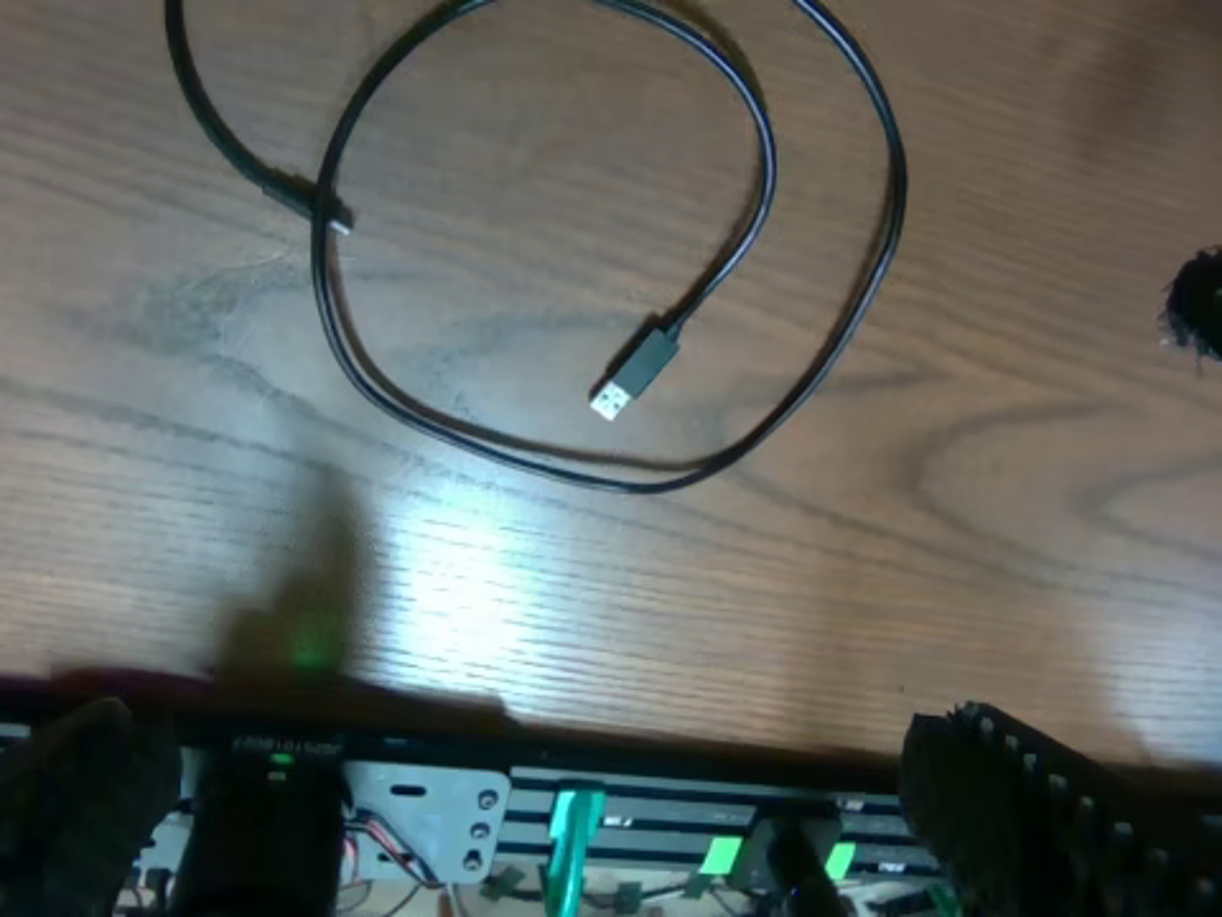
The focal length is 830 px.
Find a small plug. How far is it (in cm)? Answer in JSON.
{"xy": [645, 357], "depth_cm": 31.7}
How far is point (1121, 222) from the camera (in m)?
0.32
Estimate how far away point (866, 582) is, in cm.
37.9
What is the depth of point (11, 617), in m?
0.33
